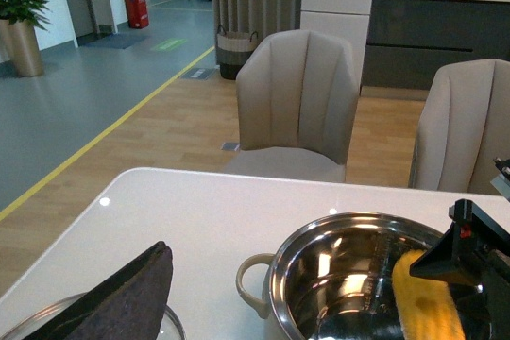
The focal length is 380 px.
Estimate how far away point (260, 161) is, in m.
1.503
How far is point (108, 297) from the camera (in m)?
0.075
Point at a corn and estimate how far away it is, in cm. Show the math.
Position in the image: (433, 331)
Edge pixels: (403, 332), (457, 316)
Span in pixels = √((457 - 403)² + (332 - 316)²) = 56 px
True span ≈ 4.7 cm
Depth = focal length × true span / span in pixels = 380 × 4.7 / 56 = 31.9 cm
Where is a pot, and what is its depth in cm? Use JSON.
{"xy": [326, 306], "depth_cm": 45.5}
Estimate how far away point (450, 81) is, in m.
1.089
